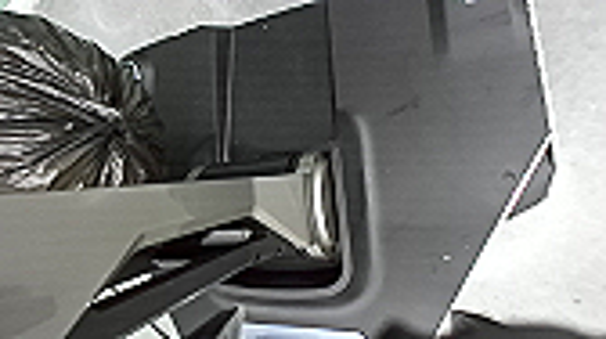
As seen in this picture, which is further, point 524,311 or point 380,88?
point 524,311

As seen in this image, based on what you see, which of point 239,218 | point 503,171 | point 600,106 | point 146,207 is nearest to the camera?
point 146,207

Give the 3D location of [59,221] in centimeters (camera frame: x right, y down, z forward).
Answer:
(-9.7, 2.1, 13.0)

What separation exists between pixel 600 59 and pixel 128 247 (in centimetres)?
70.5

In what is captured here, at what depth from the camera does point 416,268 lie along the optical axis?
359 mm

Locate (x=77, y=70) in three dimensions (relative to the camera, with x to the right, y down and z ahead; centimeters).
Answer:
(-20.8, -9.2, 30.2)

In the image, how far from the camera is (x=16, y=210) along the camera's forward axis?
0.118 m

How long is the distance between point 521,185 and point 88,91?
44.0 cm

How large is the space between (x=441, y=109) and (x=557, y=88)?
0.353 m

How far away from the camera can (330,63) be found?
17.53 inches

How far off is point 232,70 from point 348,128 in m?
0.235

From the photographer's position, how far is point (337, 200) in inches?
14.25

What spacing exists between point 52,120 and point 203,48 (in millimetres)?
284

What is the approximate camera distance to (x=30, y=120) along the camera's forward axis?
0.268 m

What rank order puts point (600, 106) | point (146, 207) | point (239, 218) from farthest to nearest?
1. point (600, 106)
2. point (239, 218)
3. point (146, 207)

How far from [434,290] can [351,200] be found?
0.131 meters

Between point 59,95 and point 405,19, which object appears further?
point 405,19

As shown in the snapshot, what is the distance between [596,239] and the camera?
0.546 meters

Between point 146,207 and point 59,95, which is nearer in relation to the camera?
point 146,207

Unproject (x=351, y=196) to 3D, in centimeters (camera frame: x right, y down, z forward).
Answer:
(5.7, 3.2, 37.8)

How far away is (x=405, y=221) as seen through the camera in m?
0.367

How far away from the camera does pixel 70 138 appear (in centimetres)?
28.5

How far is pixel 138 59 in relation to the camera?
552 mm
